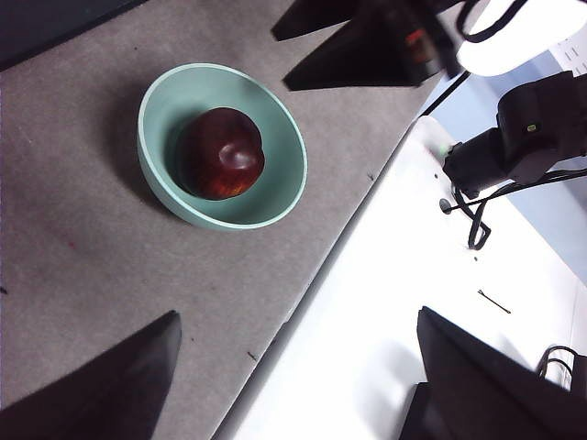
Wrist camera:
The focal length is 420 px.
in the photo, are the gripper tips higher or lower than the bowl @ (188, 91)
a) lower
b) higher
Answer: a) lower
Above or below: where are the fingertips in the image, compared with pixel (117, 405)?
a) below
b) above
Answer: b) above
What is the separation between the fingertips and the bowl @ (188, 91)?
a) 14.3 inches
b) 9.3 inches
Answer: b) 9.3 inches
